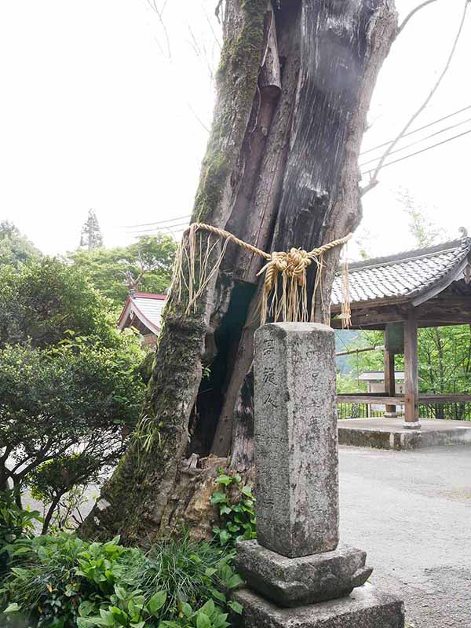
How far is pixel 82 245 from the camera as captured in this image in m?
55.2

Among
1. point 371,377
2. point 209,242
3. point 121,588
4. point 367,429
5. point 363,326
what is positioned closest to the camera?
point 121,588

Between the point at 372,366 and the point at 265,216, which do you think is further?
the point at 372,366

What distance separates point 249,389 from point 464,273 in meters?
9.70

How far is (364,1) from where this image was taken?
11.7 feet

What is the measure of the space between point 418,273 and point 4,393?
10962 mm

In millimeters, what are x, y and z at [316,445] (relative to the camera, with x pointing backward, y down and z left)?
(-2758, 690, -426)

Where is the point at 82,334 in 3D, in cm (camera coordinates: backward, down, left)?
(-469, 19, 136)

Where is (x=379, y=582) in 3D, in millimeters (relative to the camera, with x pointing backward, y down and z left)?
(-3980, 2036, -1091)

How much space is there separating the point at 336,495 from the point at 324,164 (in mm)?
2146

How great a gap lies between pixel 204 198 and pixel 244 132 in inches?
22.0

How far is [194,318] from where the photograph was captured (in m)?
3.49

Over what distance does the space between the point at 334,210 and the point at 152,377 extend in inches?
67.9

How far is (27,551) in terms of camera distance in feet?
10.3

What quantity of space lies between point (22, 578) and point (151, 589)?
76 centimetres

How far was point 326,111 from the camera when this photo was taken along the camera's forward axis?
354cm

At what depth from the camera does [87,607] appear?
2.61m

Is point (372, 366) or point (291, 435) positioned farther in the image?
point (372, 366)

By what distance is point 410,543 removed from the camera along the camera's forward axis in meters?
5.11

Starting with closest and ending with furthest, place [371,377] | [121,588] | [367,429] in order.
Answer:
1. [121,588]
2. [367,429]
3. [371,377]

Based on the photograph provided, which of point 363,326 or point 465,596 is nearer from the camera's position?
point 465,596

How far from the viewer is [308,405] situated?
9.05 ft

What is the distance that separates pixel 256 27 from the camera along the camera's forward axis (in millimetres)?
3773
